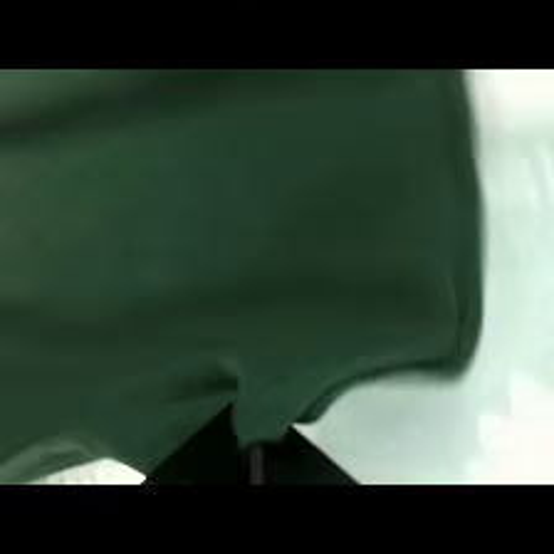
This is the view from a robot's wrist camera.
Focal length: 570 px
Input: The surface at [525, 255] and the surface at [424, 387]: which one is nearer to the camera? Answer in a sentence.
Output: The surface at [525, 255] is closer to the camera.
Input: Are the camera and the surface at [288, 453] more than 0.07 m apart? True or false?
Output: true
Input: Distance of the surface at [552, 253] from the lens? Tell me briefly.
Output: Depth: 0.211 m.
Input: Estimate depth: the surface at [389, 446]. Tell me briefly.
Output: Maybe 0.269 m.
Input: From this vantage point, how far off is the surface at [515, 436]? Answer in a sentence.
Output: I'd say 0.236 m.
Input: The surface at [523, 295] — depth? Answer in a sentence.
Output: It's about 0.221 m away.
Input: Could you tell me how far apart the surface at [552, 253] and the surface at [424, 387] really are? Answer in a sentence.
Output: I'd say 0.078 m.
